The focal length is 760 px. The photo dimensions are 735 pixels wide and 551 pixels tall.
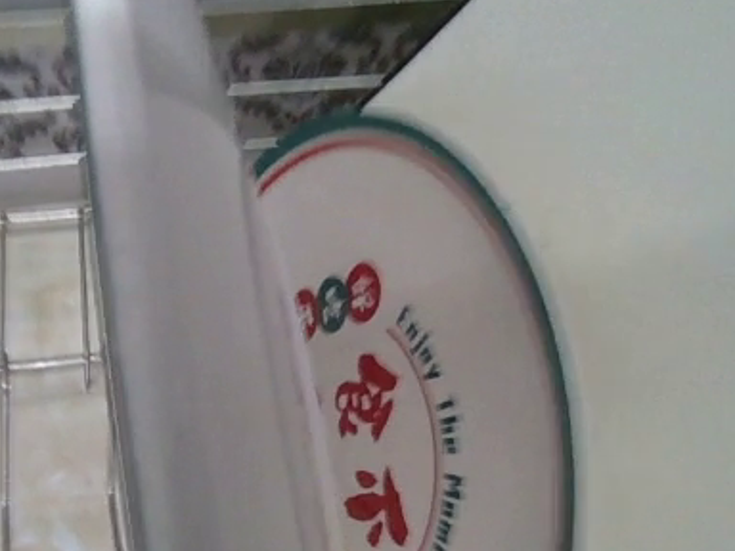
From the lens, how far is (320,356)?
21.9 centimetres

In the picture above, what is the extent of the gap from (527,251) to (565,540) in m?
0.054

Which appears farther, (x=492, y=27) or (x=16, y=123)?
(x=16, y=123)

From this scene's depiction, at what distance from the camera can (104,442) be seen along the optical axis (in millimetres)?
282

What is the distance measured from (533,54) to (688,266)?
6.4 cm

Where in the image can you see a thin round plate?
(171, 331)

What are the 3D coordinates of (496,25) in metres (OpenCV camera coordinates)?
(0.031, -0.061, 0.191)

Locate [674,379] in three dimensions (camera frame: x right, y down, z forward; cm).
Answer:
(5.7, 2.0, 14.5)

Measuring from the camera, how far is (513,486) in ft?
0.497

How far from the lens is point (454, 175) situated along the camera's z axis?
16.8 centimetres

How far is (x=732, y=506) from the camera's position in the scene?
0.134 meters

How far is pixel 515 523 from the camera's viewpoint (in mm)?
150

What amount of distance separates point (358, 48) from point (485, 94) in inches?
3.70

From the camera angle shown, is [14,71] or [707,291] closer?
[707,291]

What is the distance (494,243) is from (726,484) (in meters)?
0.061

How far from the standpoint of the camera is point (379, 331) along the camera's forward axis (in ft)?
0.650

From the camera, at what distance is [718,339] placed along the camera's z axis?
0.457 ft

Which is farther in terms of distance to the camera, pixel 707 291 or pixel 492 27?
pixel 492 27
